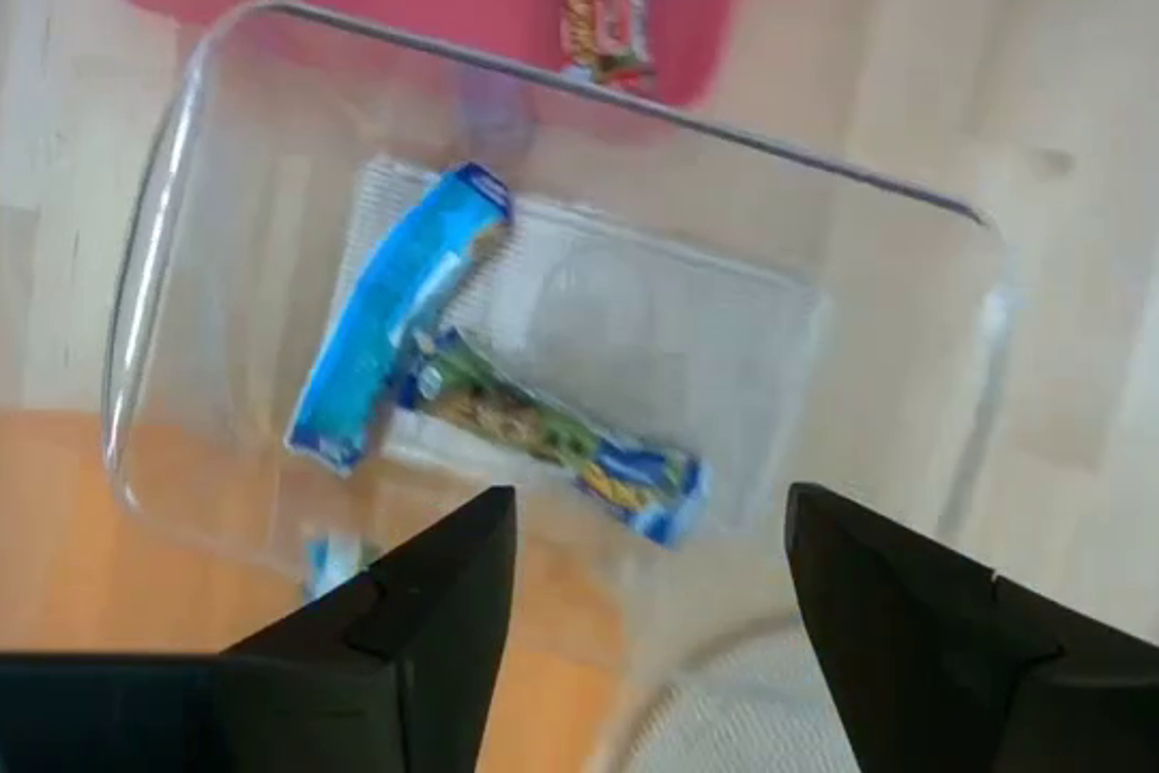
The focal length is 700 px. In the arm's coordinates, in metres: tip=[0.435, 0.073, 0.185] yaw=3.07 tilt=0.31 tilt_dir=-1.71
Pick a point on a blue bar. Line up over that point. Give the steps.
Blue bar: pixel (395, 323)
Spot straight below the gripper: (584, 423)
Offset right in the image ~ -0.073 m
Offset up in the image ~ 0.040 m
Image right, in the arm's axes = (cos(yaw), sin(yaw)) = (cos(3.07), sin(3.07)) = (-0.997, 0.072)
Image up, in the arm's axes = (-sin(yaw), cos(yaw)) = (-0.072, -0.997)
Move = offset right * image right + offset up * image up = -0.073 * (-0.997, 0.072) + 0.040 * (-0.072, -0.997) = (0.070, -0.045) m
Goal = tip + move = (0.435, 0.073) + (0.070, -0.045) = (0.505, 0.028) m
Length of the move = sqrt(0.070**2 + (-0.045)**2) = 0.083 m
Lined up already (within 0.02 m)? 0.083 >= 0.02, so no
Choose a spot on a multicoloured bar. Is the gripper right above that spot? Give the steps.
Multicoloured bar: pixel (550, 430)
Spot straight below the gripper: (584, 423)
Offset right in the image ~ -0.014 m
Offset up in the image ~ -0.002 m
Image right, in the arm's axes = (cos(yaw), sin(yaw)) = (cos(3.07), sin(3.07)) = (-0.997, 0.072)
Image up, in the arm's axes = (-sin(yaw), cos(yaw)) = (-0.072, -0.997)
Move = offset right * image right + offset up * image up = -0.014 * (-0.997, 0.072) + (-0.002) * (-0.072, -0.997) = (0.014, 0.001) m
Goal = tip + move = (0.435, 0.073) + (0.014, 0.001) = (0.449, 0.074) m
Length of the move = sqrt(0.014**2 + 0.001**2) = 0.014 m
Lined up (within 0.02 m)? 0.014 < 0.02, so yes
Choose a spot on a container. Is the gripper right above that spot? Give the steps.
Container: pixel (904, 198)
Spot straight below the gripper: (584, 423)
Offset right in the image ~ 0.140 m
Offset up in the image ~ 0.094 m
Image right, in the arm's axes = (cos(yaw), sin(yaw)) = (cos(3.07), sin(3.07)) = (-0.997, 0.072)
Image up, in the arm's axes = (-sin(yaw), cos(yaw)) = (-0.072, -0.997)
Move = offset right * image right + offset up * image up = 0.140 * (-0.997, 0.072) + 0.094 * (-0.072, -0.997) = (-0.146, -0.084) m
Goal = tip + move = (0.435, 0.073) + (-0.146, -0.084) = (0.289, -0.011) m
Length of the move = sqrt((-0.146)**2 + (-0.084)**2) = 0.168 m
Lined up (within 0.02 m)? 0.168 >= 0.02, so no
